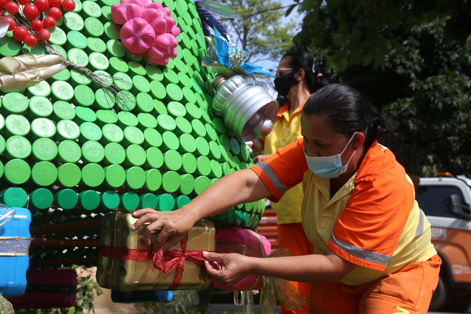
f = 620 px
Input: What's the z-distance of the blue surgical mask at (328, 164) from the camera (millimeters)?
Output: approx. 1754mm
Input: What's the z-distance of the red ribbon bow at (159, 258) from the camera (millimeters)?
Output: approx. 1632mm
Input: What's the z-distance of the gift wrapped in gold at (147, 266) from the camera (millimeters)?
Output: approx. 1634mm
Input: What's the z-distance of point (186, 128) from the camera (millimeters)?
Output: approx. 1819mm
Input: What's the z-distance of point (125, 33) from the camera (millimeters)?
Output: approx. 1772mm
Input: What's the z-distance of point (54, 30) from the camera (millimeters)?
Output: approx. 1693mm
